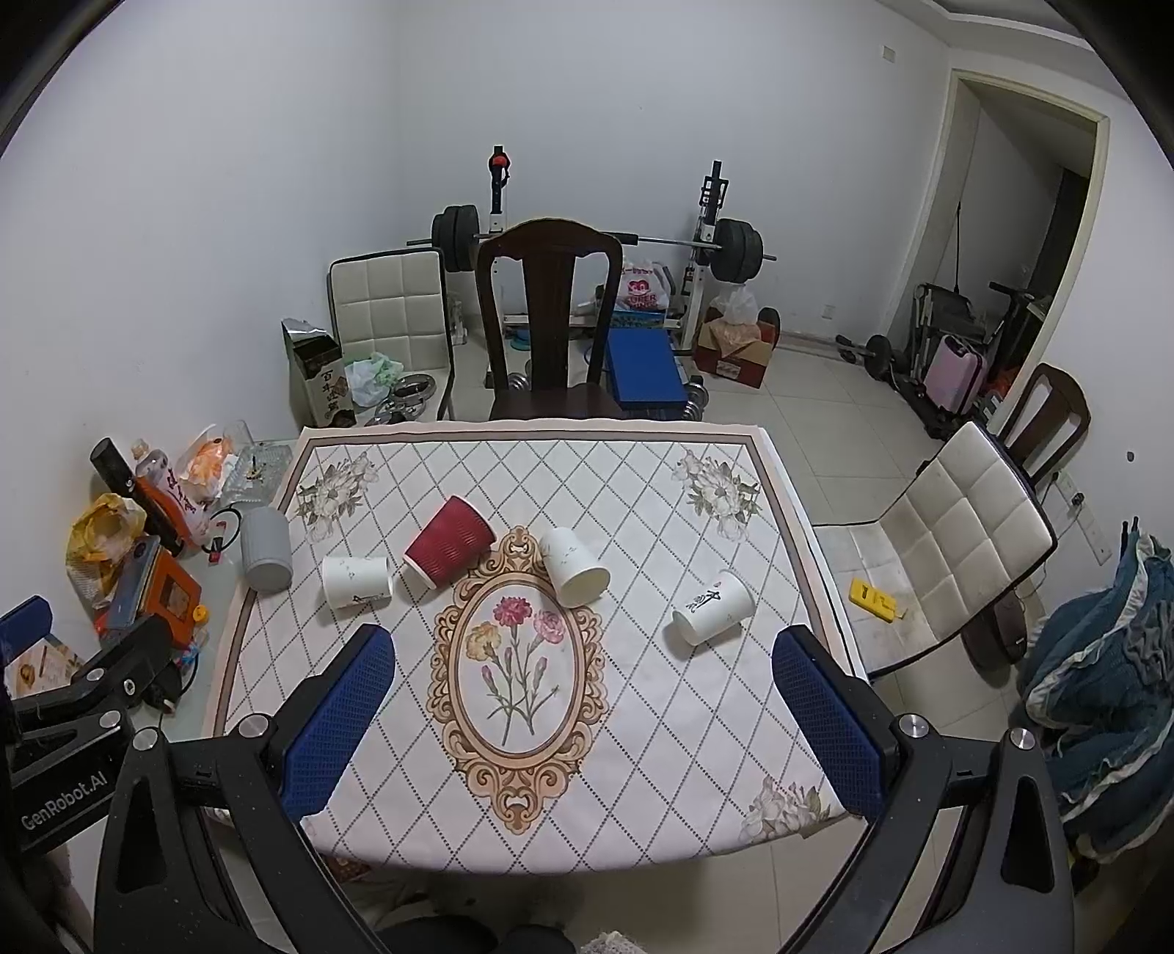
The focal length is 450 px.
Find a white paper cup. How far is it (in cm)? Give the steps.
Position in the image: (723, 604)
Endpoints: (683, 638), (745, 585)
Size in pixels = √((745 - 683)² + (638 - 585)²) = 82 px
Real size ≈ 10.2 cm
Distance from the camera = focal length · real size / size in pixels = 450 · 10.2 / 82 = 56.0 cm
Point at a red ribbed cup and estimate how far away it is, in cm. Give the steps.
Position in the image: (458, 534)
Endpoints: (419, 572), (479, 512)
Size in pixels = √((479 - 419)² + (572 - 512)²) = 85 px
Real size ≈ 11.0 cm
Distance from the camera = focal length · real size / size in pixels = 450 · 11.0 / 85 = 58.2 cm
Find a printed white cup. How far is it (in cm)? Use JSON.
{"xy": [352, 581], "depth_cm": 52.1}
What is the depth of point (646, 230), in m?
2.035
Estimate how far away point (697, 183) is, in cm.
183.3
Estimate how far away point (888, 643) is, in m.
0.855
